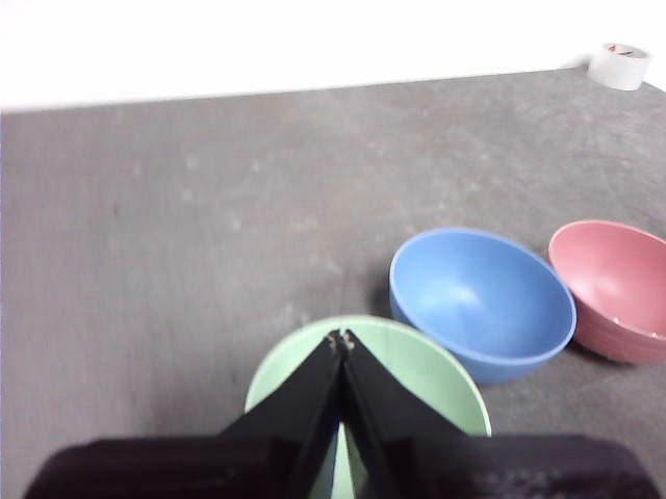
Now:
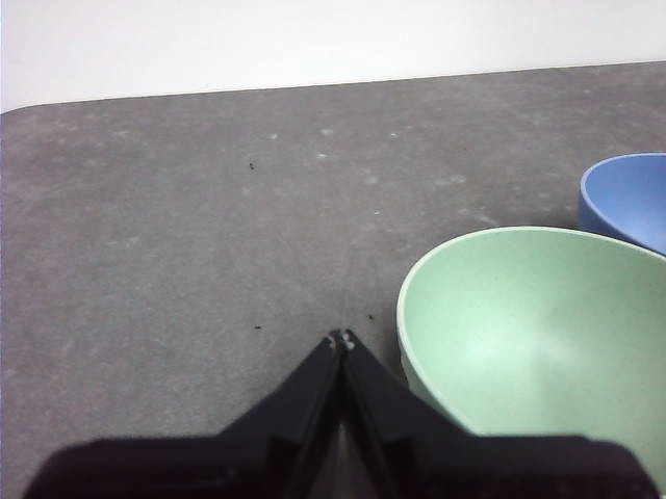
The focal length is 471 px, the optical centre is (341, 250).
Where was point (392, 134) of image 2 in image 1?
[255, 167]
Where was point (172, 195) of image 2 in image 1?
[36, 255]
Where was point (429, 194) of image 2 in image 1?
[286, 242]
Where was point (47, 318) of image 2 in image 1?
out of view
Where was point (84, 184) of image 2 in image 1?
out of view
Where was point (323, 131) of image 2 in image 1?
[188, 162]
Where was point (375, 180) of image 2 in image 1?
[238, 225]
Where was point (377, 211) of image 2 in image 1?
[240, 263]
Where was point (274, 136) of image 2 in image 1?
[138, 171]
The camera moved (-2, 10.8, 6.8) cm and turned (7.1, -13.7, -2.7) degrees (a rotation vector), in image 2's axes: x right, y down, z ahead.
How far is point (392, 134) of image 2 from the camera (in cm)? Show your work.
Match in image 1: (255, 167)
Lens distortion: small
Without the rotation = (255, 167) rotated by (-7.1, 13.7, 2.7) degrees = (372, 226)
Shift in y = 226 - 134 = 92 px
Pixels from centre = 226 - 250 = -24 px
Depth = (focal length × move down - pixels from centre × move ahead) / shift = (471 × 10.8 - (-24) × 6.8) / 92 = (5086.8 - (-163.2)) / 92 = 5250 / 92 = 57.1 cm
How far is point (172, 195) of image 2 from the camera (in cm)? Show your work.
Match in image 1: (36, 255)
Lens distortion: small
Without the rotation = (36, 255) rotated by (-7.1, 13.7, 2.7) degrees = (174, 300)
Shift in y = 300 - 195 = 105 px
Pixels from centre = 300 - 250 = 50 px
Depth = (focal length × move down - pixels from centre × move ahead) / shift = (471 × 10.8 - 50 × 6.8) / 105 = (5086.8 - 340) / 105 = 4746.8 / 105 = 45.2 cm
